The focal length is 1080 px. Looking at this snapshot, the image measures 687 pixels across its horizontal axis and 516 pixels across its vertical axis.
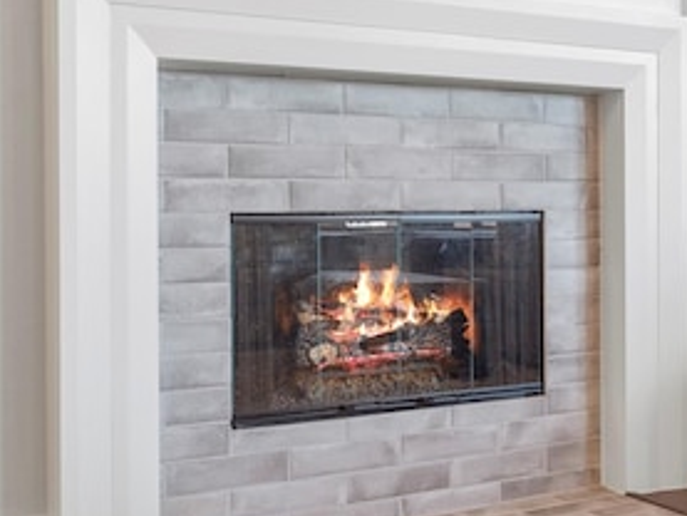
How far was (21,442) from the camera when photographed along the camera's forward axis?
222cm

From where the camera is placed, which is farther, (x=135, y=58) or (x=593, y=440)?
(x=593, y=440)

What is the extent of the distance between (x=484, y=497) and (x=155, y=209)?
1130 mm

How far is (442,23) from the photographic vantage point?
246 cm

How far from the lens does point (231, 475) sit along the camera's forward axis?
2.40 m

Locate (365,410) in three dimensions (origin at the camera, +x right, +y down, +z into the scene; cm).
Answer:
(5, 36, 257)

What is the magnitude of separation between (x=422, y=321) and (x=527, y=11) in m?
0.80

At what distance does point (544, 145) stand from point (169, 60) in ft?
3.46

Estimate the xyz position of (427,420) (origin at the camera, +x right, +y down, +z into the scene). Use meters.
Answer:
(0.21, 0.39, 2.63)

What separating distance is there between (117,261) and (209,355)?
33cm

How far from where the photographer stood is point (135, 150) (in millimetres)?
2164

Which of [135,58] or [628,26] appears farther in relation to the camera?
[628,26]

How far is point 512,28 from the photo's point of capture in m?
2.54

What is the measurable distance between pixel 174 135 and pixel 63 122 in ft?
0.93

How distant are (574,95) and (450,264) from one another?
568mm

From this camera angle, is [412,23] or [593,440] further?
[593,440]

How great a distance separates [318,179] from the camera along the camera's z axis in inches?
97.5

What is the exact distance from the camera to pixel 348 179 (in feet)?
8.25

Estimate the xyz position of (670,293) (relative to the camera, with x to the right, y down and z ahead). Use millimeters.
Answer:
(866, 95, 2814)

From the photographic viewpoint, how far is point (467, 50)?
2.50m

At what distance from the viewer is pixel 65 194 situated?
82.9 inches
